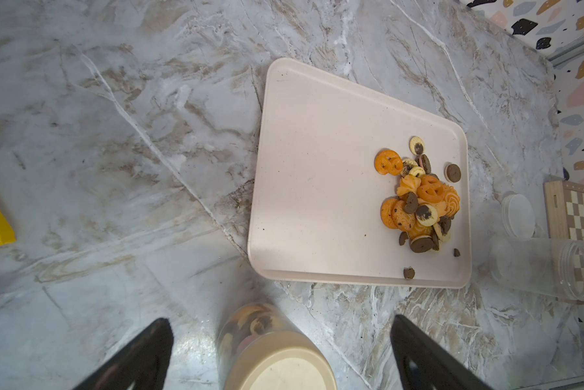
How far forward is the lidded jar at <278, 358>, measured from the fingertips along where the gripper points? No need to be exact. 26 millimetres
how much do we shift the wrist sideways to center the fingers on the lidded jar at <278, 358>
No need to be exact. 3 millimetres left
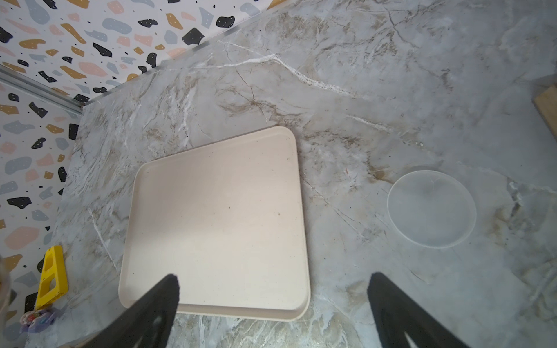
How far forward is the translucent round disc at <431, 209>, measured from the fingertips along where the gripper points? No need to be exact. 126 millimetres
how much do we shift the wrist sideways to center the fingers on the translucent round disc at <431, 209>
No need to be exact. 184 millimetres right
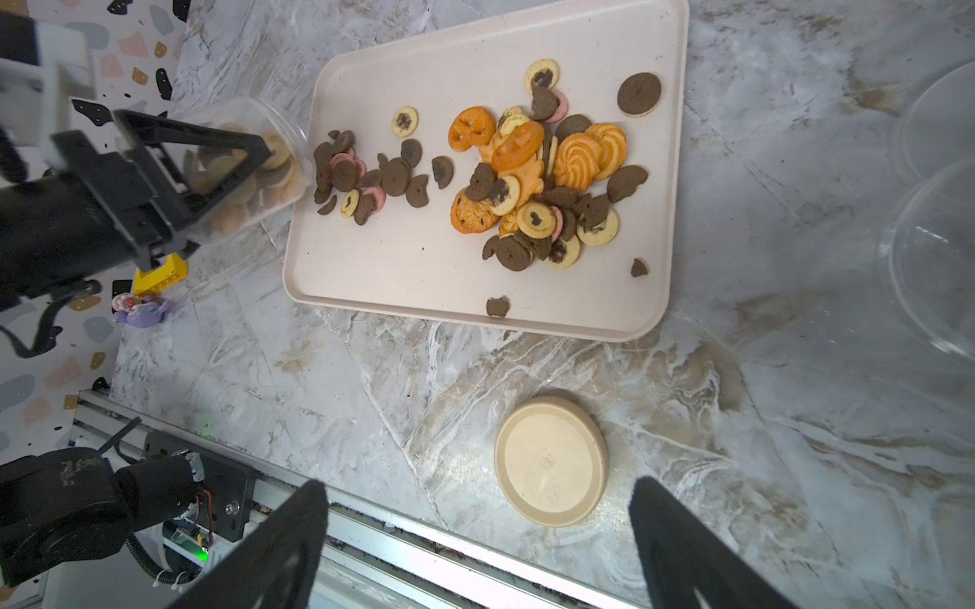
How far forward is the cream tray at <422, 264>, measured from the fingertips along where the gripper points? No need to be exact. 244 millimetres
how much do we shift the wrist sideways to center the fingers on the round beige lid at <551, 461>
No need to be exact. 51 millimetres right
